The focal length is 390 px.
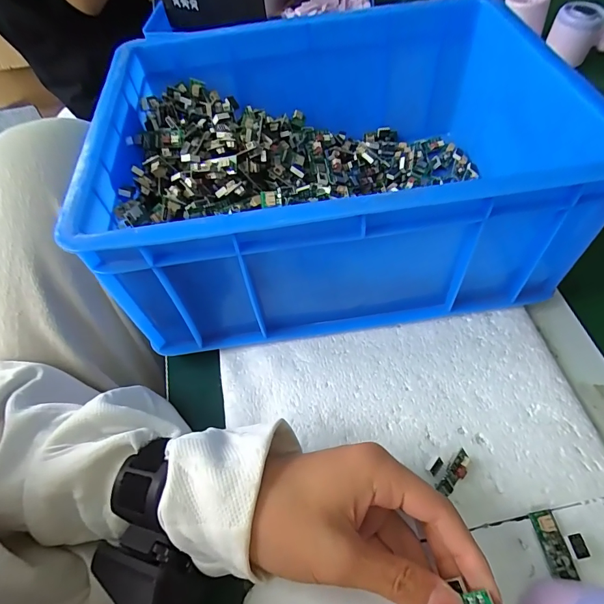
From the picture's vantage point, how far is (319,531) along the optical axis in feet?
0.58

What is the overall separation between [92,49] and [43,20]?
7.6 centimetres

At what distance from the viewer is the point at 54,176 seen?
11.82 inches

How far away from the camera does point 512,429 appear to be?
260 millimetres

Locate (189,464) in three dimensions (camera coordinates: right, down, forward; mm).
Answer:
(-58, 84, 197)

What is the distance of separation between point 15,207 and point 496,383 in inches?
15.08

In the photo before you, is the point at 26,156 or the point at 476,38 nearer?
the point at 26,156

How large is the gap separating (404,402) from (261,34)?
337 millimetres

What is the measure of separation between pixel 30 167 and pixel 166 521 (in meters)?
0.27

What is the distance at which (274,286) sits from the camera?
281mm

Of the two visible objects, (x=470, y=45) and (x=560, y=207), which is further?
(x=470, y=45)

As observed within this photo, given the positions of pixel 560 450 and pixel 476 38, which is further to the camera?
pixel 476 38

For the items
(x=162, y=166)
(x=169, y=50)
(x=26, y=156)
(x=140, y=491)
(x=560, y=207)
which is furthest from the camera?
(x=169, y=50)

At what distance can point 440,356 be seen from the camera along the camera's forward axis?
0.965 ft

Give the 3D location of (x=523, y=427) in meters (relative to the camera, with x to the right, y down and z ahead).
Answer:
(0.154, 0.088, 0.260)

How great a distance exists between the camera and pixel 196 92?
372 mm

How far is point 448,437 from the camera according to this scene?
262 millimetres

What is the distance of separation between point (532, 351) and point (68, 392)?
355mm

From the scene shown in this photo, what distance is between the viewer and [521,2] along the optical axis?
0.53m

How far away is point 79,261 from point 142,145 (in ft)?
0.34

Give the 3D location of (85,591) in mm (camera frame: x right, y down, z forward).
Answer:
(-154, 208, 269)

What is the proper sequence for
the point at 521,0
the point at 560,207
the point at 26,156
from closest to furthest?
1. the point at 560,207
2. the point at 26,156
3. the point at 521,0

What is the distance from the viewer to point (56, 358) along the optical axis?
0.31 m
